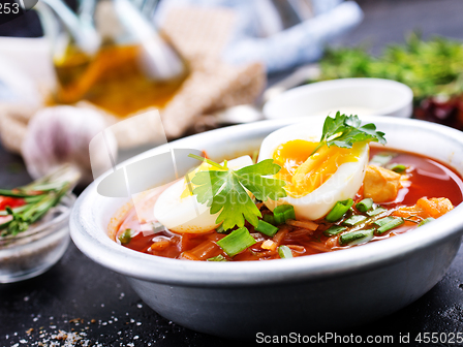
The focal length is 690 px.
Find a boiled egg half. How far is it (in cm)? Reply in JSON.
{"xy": [313, 168], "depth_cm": 30.7}
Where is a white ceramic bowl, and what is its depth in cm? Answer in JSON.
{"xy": [343, 99], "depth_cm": 48.5}
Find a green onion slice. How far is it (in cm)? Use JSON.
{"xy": [237, 242], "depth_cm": 29.3}
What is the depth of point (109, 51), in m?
0.483
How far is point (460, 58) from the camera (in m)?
0.552
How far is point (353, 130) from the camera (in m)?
0.307
